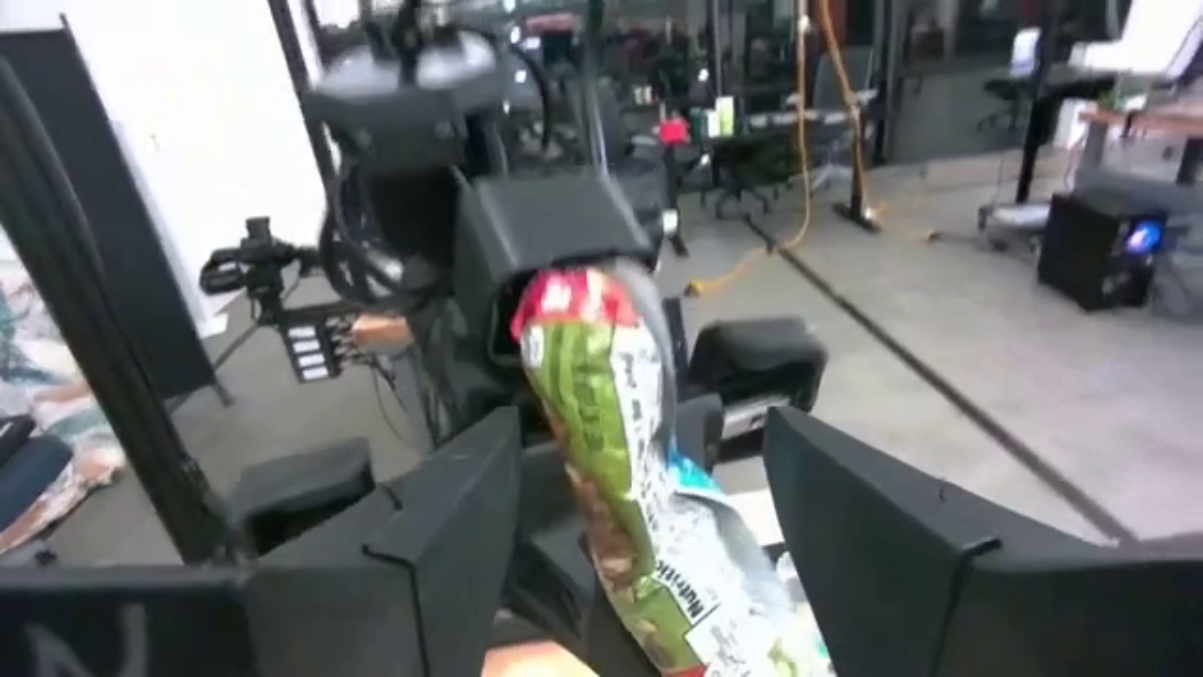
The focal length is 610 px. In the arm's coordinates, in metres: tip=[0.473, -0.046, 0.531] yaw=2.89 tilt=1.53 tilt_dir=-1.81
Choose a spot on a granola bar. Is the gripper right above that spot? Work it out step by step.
Granola bar: pixel (611, 433)
Going straight down, the gripper lands at: (676, 585)
Offset right in the picture ≈ -0.009 m
Offset up in the picture ≈ 0.010 m
Picture right, in the arm's axes = (cos(yaw), sin(yaw)) = (cos(2.89), sin(2.89)) = (-0.969, 0.249)
Picture up, in the arm's axes = (-sin(yaw), cos(yaw)) = (-0.249, -0.969)
Move = offset right * picture right + offset up * picture up = -0.009 * (-0.969, 0.249) + 0.010 * (-0.249, -0.969) = (0.006, -0.012) m
Goal = tip + move = (0.473, -0.046) + (0.006, -0.012) = (0.479, -0.058) m
Length of the move = sqrt(0.006^2 + (-0.012)^2) = 0.013 m
Lined up (within 0.02 m)? 0.013 < 0.02, so yes
